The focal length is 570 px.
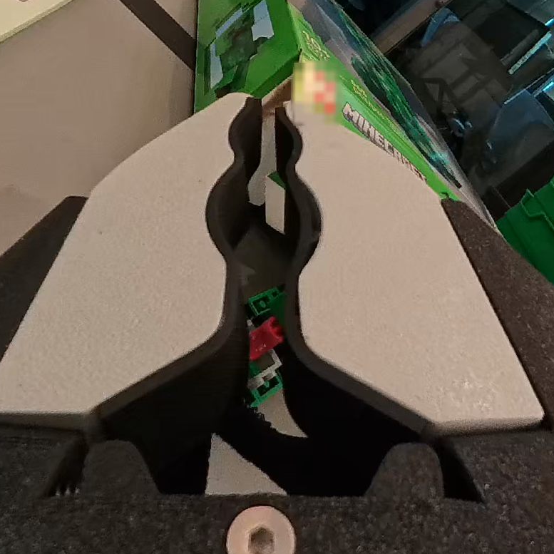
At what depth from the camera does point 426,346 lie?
2.96 inches

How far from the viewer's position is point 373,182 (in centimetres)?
9.7

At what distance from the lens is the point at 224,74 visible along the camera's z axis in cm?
29.7

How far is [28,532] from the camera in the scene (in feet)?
0.18

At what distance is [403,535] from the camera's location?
0.186ft

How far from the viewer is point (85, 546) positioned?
0.06 meters

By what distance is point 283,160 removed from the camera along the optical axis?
11.7 centimetres

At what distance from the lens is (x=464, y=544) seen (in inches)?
2.22
